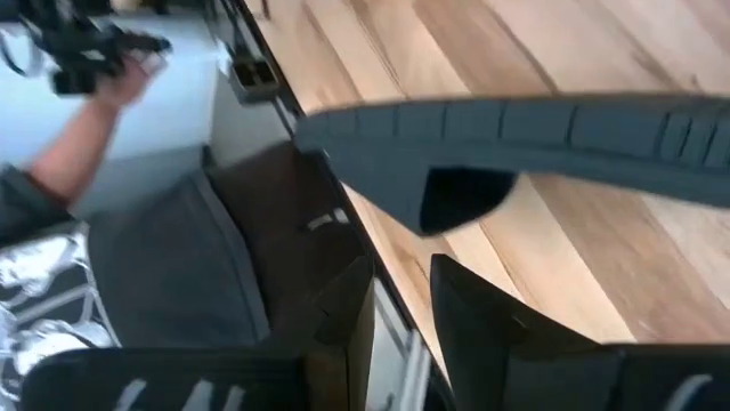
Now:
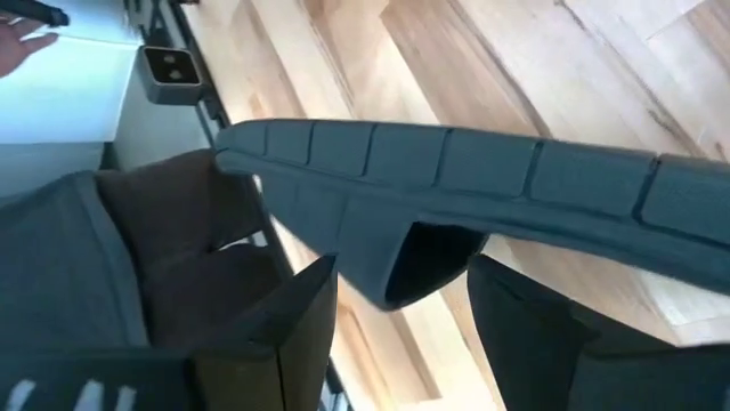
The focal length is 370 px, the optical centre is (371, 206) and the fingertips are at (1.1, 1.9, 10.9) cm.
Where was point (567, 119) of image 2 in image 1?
[568, 71]
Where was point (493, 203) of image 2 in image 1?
[480, 146]
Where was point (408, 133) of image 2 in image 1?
[420, 108]
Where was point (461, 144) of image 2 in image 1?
[455, 111]
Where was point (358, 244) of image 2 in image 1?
[396, 186]
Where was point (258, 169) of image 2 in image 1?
[325, 144]
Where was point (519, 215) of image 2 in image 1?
[497, 152]
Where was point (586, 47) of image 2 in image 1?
[578, 7]
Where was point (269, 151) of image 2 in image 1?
[330, 130]
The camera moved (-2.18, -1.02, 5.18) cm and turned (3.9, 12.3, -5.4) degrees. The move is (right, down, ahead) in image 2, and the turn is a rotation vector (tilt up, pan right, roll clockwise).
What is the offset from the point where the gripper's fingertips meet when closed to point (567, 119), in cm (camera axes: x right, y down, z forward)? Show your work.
Same point in image 1: (568, 71)
Lens distortion: small
With the camera's turn undone = (568, 71) rotated by (-3.9, -12.3, 5.4) degrees = (482, 122)
Disparity in x = 482 − 567 = -85 px
Pixels from centre = 482 − 371 = 111 px
Depth = (focal length × move right − pixels from centre × move ahead) ÷ disparity = (370 × (-2.18) − 111 × 5.18) ÷ (-85) = (-806.6 − 574.98) ÷ (-85) = -1381.58 ÷ (-85) = 16.3 cm
Right of the camera = (x − centre x) × depth ÷ focal length = (567 − 371) × 16.3 ÷ 370 = 8.6 cm
Down from the camera = (y − centre y) × depth ÷ focal length = (119 − 206) × 16.3 ÷ 370 = -3.8 cm
From the fingertips = (right, down, depth) − fingertips = (8.6, -3.8, 16.3) − (1.1, 1.9, 10.9) = (7.5, -5.7, 5.4) cm
Would the fingertips close on that exact spot? no
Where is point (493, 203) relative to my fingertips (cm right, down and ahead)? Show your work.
Same point in image 1: (480, 146)
Lens distortion: small
With the camera's turn undone = (480, 146) rotated by (-3.9, -12.3, 5.4) degrees = (401, 180)
Disparity in x = 401 − 493 = -92 px
Pixels from centre = 401 − 371 = 30 px
Depth = (focal length × move right − pixels from centre × move ahead) ÷ disparity = (370 × (-2.18) − 30 × 5.18) ÷ (-92) = (-806.6 − 155.4) ÷ (-92) = -962 ÷ (-92) = 10.5 cm
Right of the camera = (x − centre x) × depth ÷ focal length = (493 − 371) × 10.5 ÷ 370 = 3.5 cm
Down from the camera = (y − centre y) × depth ÷ focal length = (203 − 206) × 10.5 ÷ 370 = -0.1 cm
From the fingertips = (right, down, depth) − fingertips = (3.5, -0.1, 10.5) − (1.1, 1.9, 10.9) = (2.4, -2.0, -0.4) cm
Would the fingertips close on that exact spot? no
